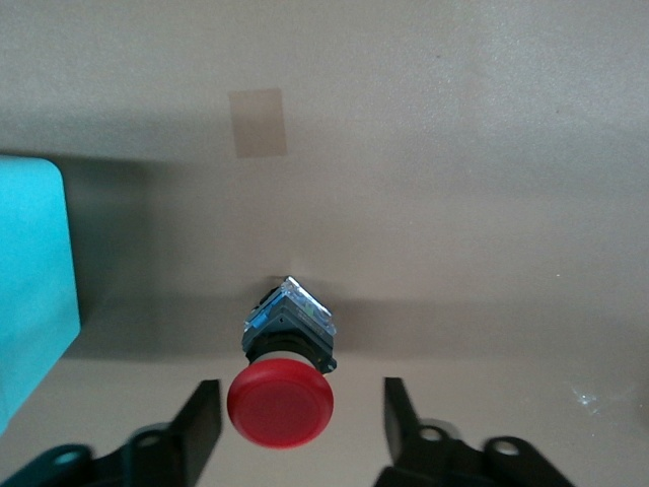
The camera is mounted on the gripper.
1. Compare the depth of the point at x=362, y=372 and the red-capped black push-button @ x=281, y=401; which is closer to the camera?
the red-capped black push-button @ x=281, y=401
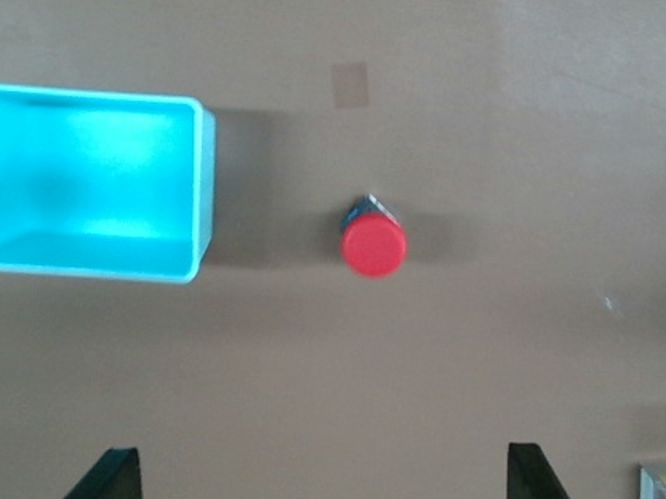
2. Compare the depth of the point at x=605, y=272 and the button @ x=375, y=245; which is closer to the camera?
the button @ x=375, y=245
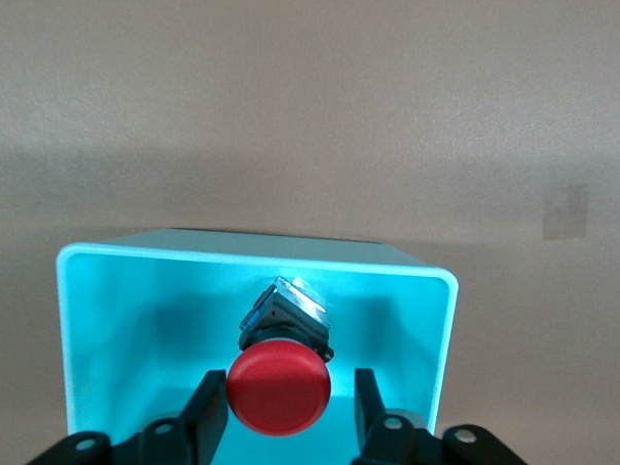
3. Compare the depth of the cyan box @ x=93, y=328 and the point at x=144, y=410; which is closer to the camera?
the cyan box @ x=93, y=328
